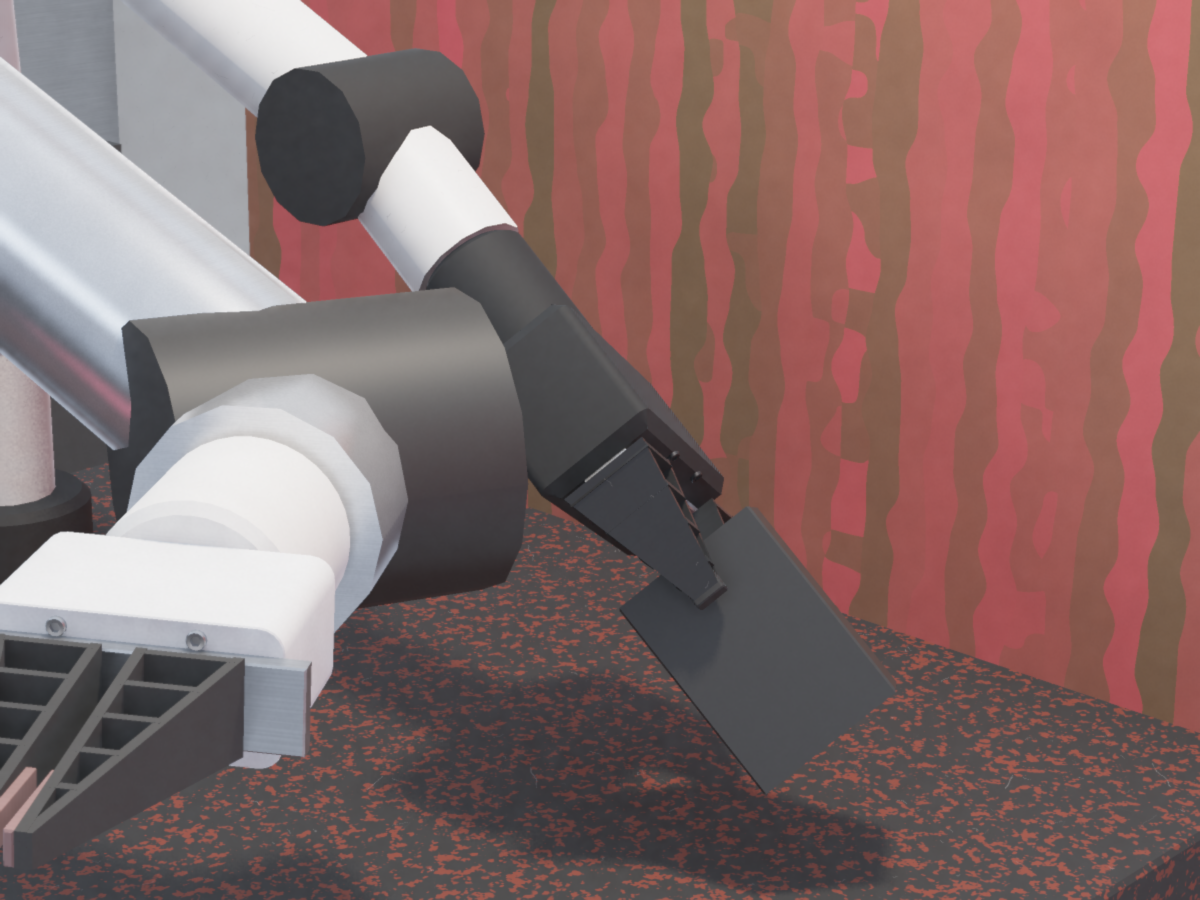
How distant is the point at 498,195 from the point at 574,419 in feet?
1.262

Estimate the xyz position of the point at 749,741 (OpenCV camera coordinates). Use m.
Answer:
(0.052, 0.101, 0.863)

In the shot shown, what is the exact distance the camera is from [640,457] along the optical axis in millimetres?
843

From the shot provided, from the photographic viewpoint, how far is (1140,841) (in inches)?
36.24

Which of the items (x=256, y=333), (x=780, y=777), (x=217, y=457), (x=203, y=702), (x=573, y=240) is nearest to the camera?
(x=203, y=702)

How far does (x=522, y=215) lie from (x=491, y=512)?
484 mm

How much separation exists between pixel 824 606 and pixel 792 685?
0.029 metres

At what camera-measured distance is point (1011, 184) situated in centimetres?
101.6

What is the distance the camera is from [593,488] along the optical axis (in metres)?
0.844

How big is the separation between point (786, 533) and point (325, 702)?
0.780ft

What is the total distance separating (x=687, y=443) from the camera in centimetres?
90.9

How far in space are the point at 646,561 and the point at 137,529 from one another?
251 millimetres

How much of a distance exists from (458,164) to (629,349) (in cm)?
25.4

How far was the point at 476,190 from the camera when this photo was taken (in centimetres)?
94.3

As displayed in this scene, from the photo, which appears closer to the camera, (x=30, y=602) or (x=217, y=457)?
(x=30, y=602)

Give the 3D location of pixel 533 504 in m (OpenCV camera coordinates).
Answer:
(-0.033, 0.027, 1.256)

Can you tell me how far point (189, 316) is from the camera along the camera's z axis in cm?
75.0

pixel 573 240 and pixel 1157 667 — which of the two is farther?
pixel 573 240

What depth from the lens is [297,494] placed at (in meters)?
0.671

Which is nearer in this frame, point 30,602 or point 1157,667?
point 30,602

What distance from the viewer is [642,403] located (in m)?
0.856

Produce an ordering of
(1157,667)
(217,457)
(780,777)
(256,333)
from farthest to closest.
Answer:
(1157,667) > (780,777) > (256,333) > (217,457)

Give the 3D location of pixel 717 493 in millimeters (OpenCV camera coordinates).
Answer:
(45, 17, 956)
